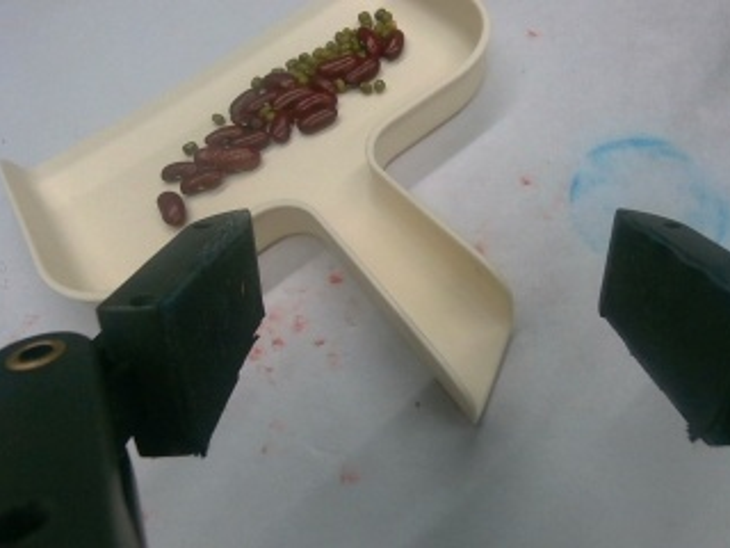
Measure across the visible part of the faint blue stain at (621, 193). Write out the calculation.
Physical size ≈ 4.2 cm
Edge pixels: (571, 199), (710, 185)
Size in the image = √((710 - 571)² + (199 - 185)²) = 140 px
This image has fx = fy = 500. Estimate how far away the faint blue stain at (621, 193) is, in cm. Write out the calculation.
Distance from the camera = focal length · physical size / size in the image = 500 · 4.2 / 140 = 15.0 cm
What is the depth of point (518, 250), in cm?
15.2
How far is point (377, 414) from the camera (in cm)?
13.5
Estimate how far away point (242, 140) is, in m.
0.186
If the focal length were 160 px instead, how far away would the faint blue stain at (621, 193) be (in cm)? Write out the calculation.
Distance from the camera = focal length · physical size / size in the image = 160 · 4.2 / 140 = 4.8 cm
